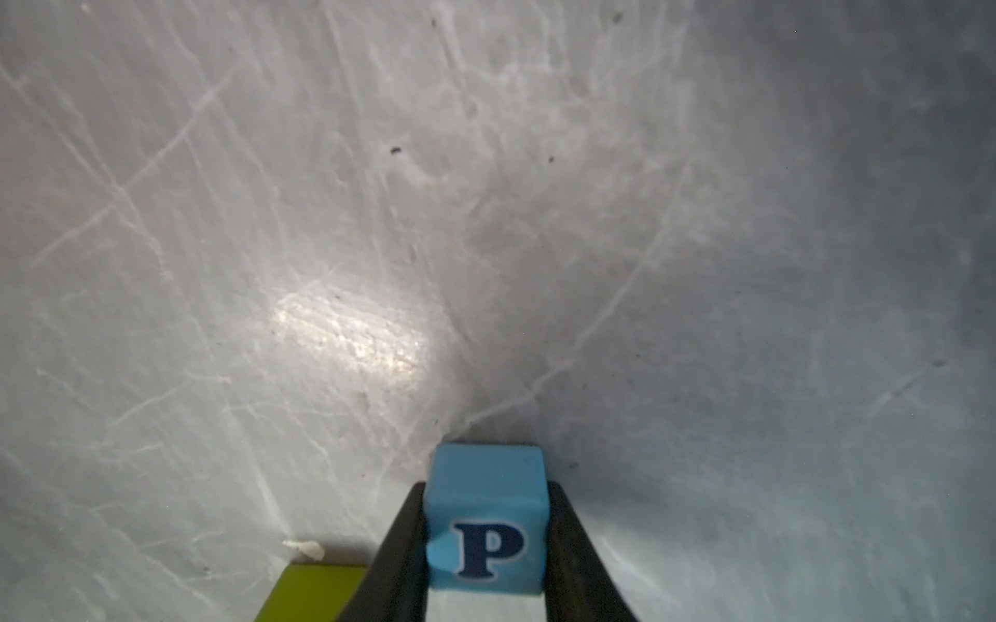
- Could you tell me whether the blue cube would fit into a gap 5 cm wide? True or false?
- True.
